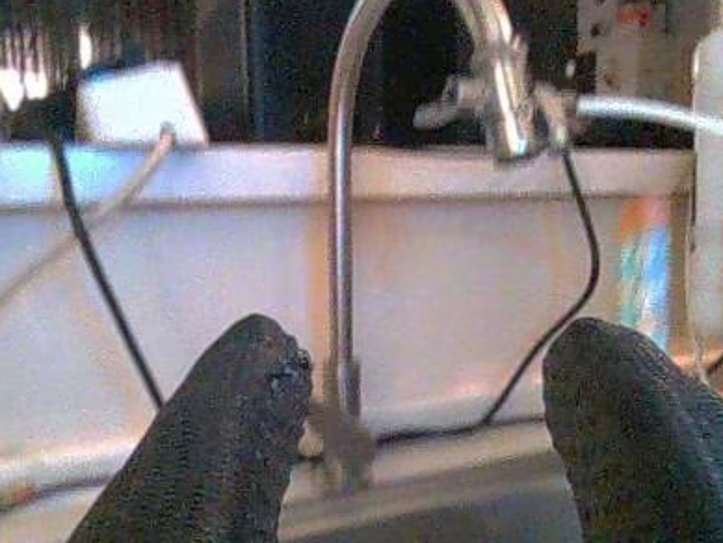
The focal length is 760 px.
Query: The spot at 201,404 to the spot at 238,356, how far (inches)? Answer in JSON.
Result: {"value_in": 0.5}
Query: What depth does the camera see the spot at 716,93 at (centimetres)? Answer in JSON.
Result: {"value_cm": 58.7}
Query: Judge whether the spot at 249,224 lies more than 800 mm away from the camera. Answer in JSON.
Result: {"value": false}
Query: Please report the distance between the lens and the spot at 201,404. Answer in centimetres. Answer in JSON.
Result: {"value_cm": 7.9}
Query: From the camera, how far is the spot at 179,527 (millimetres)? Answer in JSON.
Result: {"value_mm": 64}
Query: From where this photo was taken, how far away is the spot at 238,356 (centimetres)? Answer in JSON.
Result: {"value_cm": 9.0}
